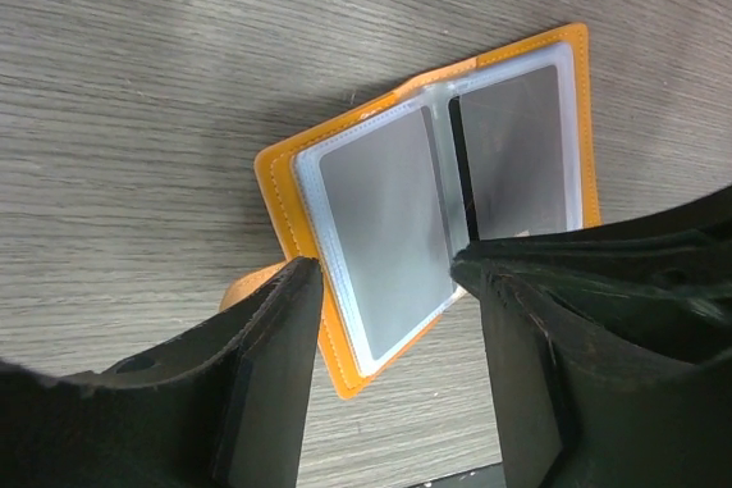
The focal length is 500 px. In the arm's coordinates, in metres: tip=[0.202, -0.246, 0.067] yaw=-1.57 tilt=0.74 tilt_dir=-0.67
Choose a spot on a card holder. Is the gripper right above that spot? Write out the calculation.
Card holder: at (435, 173)
Where the gripper would land: (358, 243)
Error right in the picture ≈ 0.037 m
Error up in the picture ≈ 0.019 m
Picture right, in the arm's axes = (cos(yaw), sin(yaw)) = (cos(-1.57), sin(-1.57)) = (0.001, -1.000)
Picture up, in the arm's axes = (-sin(yaw), cos(yaw)) = (1.000, 0.001)
Move = error right × picture right + error up × picture up = 0.037 × (0.001, -1.000) + 0.019 × (1.000, 0.001) = (0.019, -0.037) m
Target = tip + move = (0.202, -0.246) + (0.019, -0.037) = (0.221, -0.283) m
Distance to move = √(0.019² + (-0.037)²) = 0.042 m
Lined up (within 0.02 m)? 0.042 ≥ 0.02, so no
